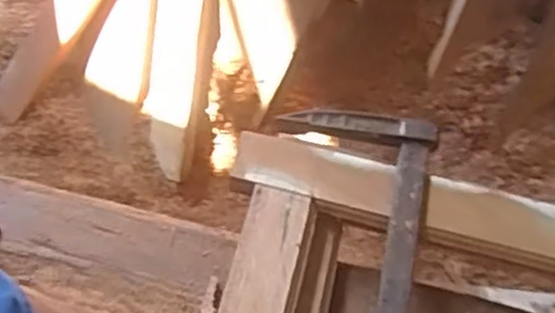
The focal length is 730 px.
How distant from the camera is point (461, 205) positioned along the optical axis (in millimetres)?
776

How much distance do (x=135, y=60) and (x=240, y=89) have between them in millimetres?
218

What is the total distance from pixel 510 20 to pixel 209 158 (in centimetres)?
59.3

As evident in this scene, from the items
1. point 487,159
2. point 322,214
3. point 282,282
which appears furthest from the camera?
point 487,159

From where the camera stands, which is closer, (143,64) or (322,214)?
(322,214)

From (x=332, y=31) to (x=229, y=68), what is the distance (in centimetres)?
20.5

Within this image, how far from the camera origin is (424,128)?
0.810 m

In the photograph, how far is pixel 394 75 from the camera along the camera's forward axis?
4.543 feet

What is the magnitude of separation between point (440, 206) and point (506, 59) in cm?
62.3

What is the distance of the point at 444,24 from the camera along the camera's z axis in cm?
133.0

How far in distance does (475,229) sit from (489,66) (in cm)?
62.1

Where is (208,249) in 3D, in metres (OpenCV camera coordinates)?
(-0.076, 0.101, 0.791)

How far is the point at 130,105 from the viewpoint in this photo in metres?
1.426

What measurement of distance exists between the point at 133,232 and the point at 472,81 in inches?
30.52

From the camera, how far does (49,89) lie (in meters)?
1.485

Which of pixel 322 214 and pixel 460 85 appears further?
pixel 460 85

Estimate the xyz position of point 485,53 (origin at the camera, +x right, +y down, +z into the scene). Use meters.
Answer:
(0.361, -0.180, 1.316)

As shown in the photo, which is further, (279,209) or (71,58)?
(71,58)

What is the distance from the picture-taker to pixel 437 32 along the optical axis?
134.4cm

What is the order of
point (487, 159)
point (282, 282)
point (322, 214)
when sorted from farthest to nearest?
1. point (487, 159)
2. point (322, 214)
3. point (282, 282)

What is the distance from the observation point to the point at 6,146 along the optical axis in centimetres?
150.1

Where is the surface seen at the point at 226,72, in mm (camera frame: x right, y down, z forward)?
(-96, -156, 1366)

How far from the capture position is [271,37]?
1.339m
